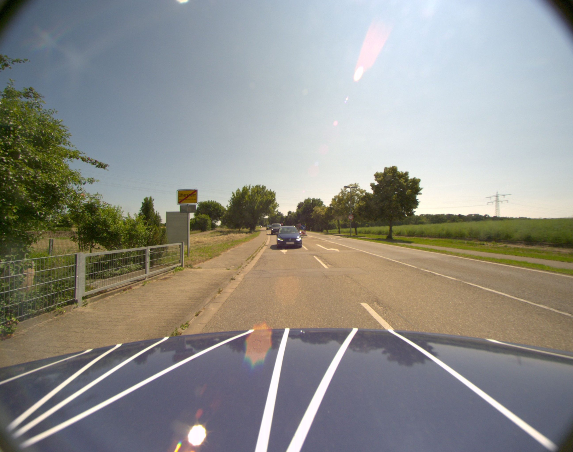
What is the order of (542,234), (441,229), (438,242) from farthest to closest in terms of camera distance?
(441,229) > (438,242) > (542,234)

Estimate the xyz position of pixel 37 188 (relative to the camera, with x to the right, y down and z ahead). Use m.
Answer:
(-3.66, -0.58, 2.94)

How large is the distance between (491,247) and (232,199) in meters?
51.0

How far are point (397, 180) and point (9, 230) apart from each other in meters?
27.5

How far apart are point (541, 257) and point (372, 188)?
16.9 metres

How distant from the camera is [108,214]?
19.6ft

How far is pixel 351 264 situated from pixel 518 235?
17.7 metres

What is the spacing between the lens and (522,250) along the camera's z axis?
13799 mm

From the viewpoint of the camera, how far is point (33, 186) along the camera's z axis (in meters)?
2.88

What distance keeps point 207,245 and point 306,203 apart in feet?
170

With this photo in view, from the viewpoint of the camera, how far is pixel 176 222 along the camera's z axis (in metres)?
11.2

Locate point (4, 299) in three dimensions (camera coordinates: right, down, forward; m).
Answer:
(-4.82, 1.21, 3.42)

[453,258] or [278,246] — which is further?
[278,246]

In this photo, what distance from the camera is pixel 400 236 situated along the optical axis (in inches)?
1170

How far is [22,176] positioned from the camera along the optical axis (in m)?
2.93

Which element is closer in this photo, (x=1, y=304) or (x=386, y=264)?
(x=1, y=304)

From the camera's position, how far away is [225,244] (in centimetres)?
1704

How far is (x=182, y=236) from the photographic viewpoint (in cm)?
1037

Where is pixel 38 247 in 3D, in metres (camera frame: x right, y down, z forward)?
(-3.86, 0.30, 3.11)

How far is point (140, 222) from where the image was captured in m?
6.64

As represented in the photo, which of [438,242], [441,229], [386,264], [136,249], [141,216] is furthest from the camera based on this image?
[441,229]

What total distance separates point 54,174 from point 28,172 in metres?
0.59

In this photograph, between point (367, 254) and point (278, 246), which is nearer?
point (367, 254)
